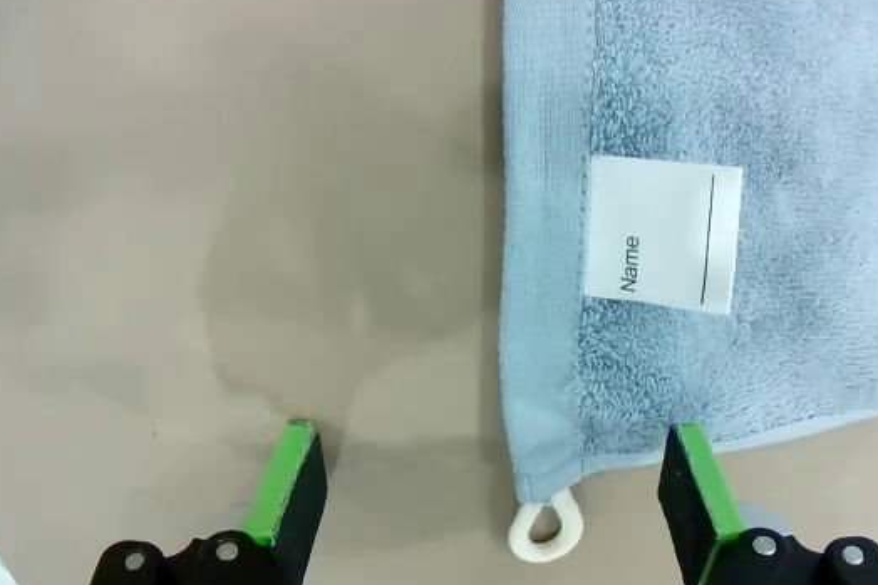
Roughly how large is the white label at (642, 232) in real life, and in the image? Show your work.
Actual size ≈ 3.2 cm
Edge pixels: (588, 228), (737, 240)
Size in the image = √((737 - 588)² + (240 - 228)²) = 149 px
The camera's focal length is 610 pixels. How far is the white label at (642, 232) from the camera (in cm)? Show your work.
Distance = focal length · actual size / size in the image = 610 · 3.2 / 149 = 13.1 cm
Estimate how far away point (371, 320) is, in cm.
13.2
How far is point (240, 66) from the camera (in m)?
0.108
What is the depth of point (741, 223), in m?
0.135
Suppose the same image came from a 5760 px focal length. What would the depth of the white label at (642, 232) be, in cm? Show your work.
Distance = focal length · actual size / size in the image = 5760 · 3.2 / 149 = 123.7 cm
